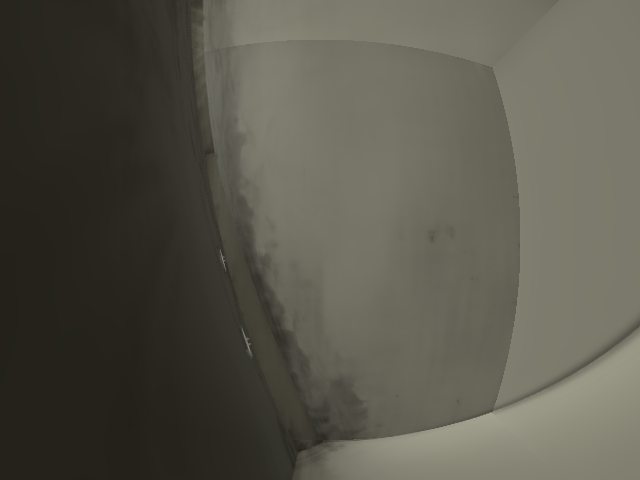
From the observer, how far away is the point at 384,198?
0.192 m

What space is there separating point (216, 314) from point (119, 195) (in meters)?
0.251

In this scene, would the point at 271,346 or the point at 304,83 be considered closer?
the point at 304,83

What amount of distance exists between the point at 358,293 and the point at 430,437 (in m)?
0.172

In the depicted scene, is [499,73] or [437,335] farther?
[437,335]

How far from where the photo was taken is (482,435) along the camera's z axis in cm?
9.5

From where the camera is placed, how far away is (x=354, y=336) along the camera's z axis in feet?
1.053

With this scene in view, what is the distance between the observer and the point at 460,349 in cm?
14.8

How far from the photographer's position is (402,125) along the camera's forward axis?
0.493ft

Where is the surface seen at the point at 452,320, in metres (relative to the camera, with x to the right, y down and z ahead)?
(0.090, 0.055, 0.152)

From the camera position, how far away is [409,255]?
18.2 cm

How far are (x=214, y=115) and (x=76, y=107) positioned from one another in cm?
242.1

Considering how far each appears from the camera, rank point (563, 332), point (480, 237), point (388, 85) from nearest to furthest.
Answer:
point (563, 332)
point (480, 237)
point (388, 85)

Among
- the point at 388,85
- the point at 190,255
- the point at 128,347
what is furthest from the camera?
the point at 190,255

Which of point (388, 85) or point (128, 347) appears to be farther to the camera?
point (388, 85)

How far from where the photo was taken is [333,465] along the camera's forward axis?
0.875ft

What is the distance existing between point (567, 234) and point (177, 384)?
174 mm

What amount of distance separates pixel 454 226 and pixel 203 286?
0.249 meters

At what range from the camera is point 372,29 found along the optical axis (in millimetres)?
137

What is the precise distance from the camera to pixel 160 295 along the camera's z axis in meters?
0.103

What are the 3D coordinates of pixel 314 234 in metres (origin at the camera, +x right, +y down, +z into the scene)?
(-0.008, -0.008, 0.360)

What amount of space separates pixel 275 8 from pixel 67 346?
1.425 feet

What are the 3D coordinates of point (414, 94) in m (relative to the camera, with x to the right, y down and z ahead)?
(0.058, -0.089, 0.131)
